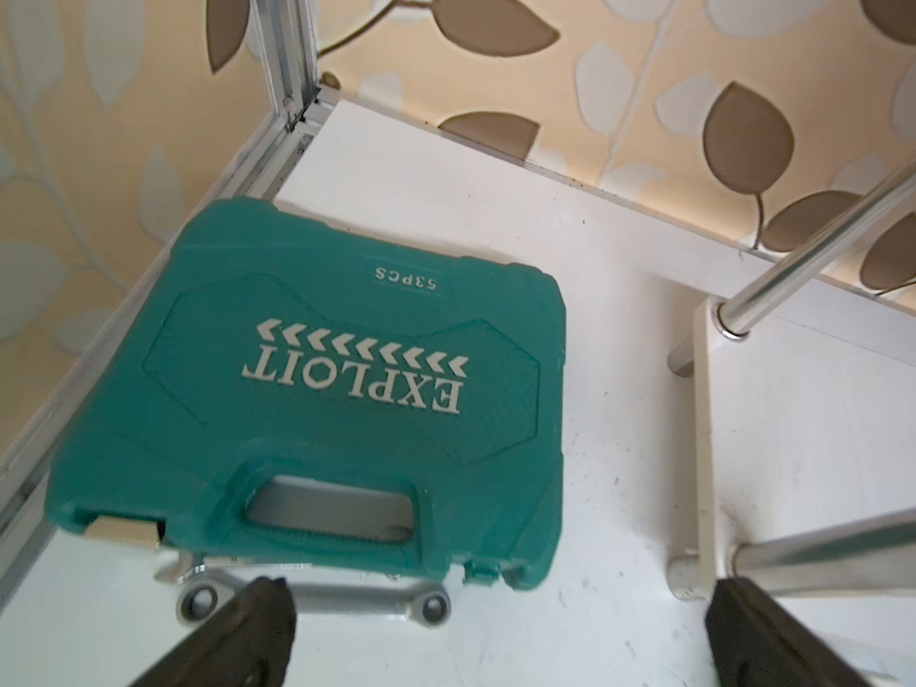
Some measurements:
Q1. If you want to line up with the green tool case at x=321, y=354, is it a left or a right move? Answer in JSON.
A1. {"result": "left"}

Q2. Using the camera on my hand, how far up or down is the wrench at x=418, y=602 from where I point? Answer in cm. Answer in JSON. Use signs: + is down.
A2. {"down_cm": 14.3}

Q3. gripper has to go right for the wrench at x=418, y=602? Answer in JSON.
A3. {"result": false}

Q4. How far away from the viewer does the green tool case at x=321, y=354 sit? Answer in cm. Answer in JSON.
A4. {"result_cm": 24.8}

